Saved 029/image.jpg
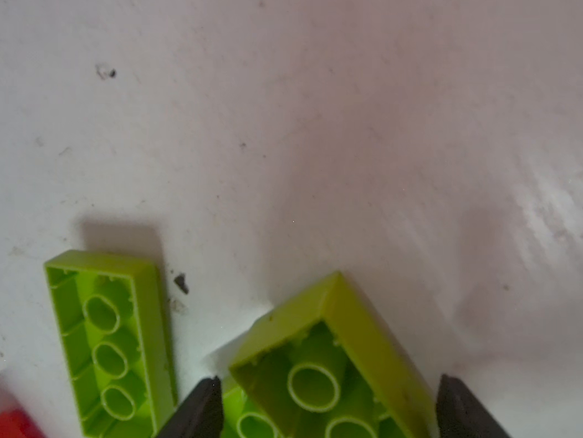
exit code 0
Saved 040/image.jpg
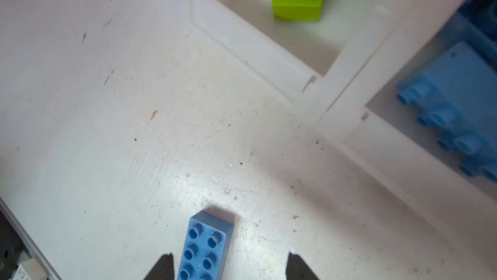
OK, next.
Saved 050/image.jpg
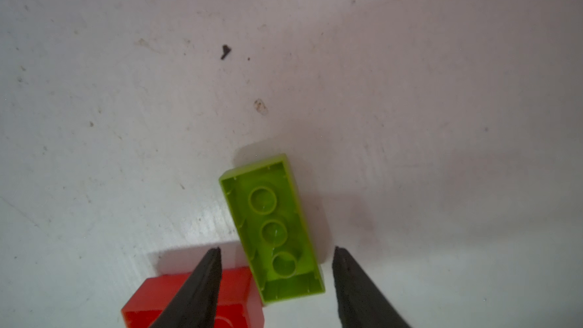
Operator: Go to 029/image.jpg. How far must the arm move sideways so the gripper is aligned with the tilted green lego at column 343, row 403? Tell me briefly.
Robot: Around 0.006 m to the right.
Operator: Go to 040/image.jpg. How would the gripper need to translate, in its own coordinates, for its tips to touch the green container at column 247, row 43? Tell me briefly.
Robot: Roughly 0.014 m to the right, 0.080 m up and 0.077 m forward.
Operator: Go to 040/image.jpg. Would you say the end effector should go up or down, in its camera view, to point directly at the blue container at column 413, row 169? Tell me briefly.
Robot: Shift up, then it points at the blue container at column 413, row 169.
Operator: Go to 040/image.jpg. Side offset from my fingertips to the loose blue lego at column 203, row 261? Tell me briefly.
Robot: 0.015 m to the left, approximately.
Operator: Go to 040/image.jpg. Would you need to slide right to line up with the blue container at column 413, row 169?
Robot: Yes
